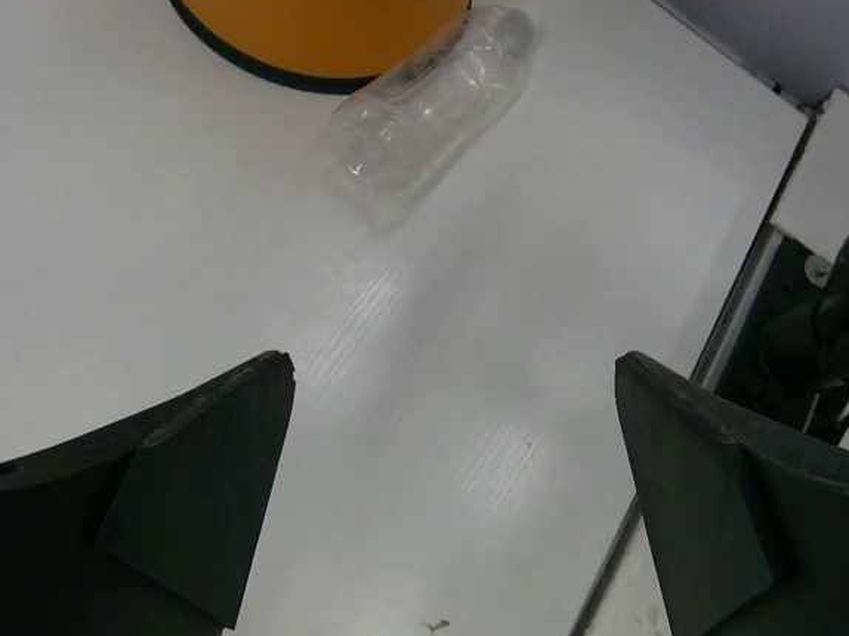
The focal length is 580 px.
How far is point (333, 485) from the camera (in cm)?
33.0
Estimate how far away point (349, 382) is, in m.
0.351
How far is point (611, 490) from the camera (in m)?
0.376
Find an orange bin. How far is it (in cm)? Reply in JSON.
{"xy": [317, 14], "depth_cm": 35.0}
